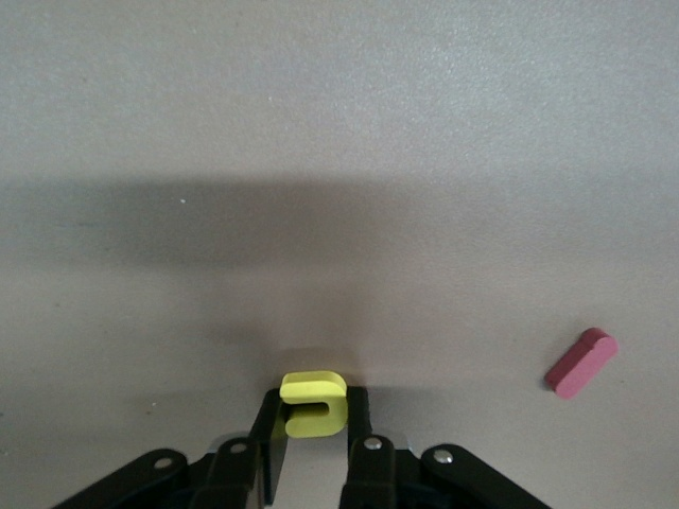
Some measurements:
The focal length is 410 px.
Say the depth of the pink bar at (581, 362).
148 mm

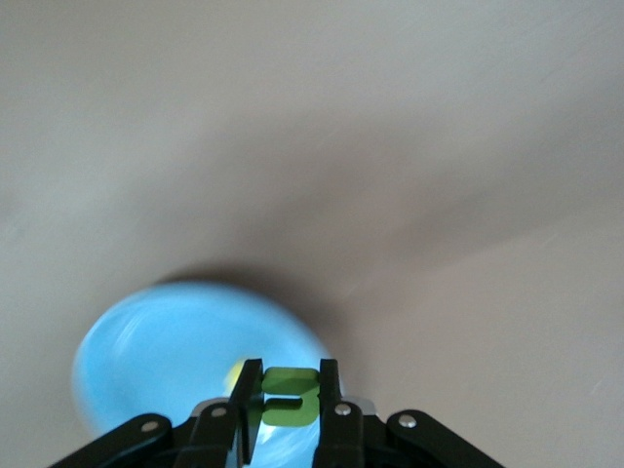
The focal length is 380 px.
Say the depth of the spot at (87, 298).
285 mm

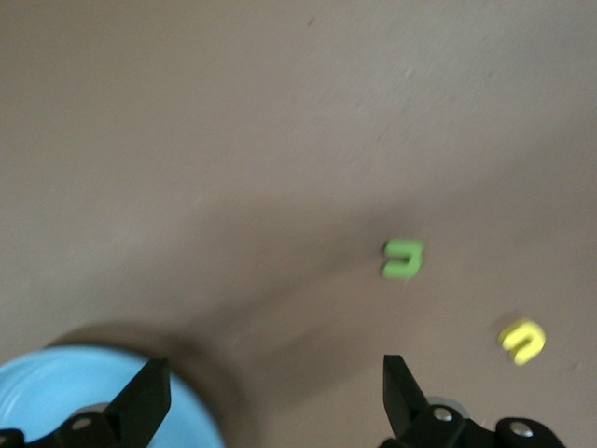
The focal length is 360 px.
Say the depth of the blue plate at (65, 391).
262 mm

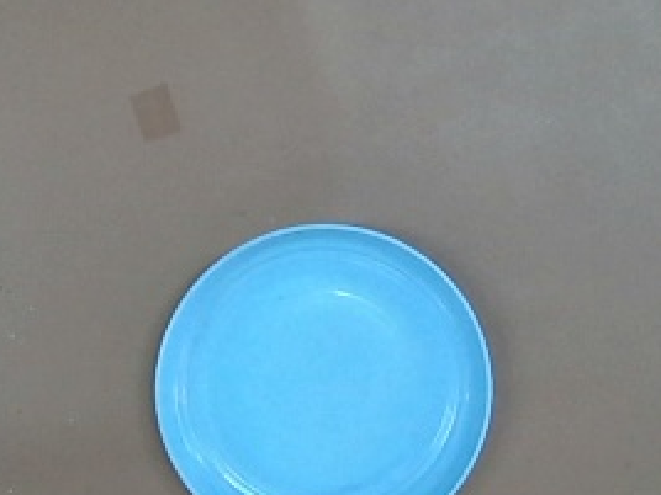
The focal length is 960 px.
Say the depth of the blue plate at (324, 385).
581 mm

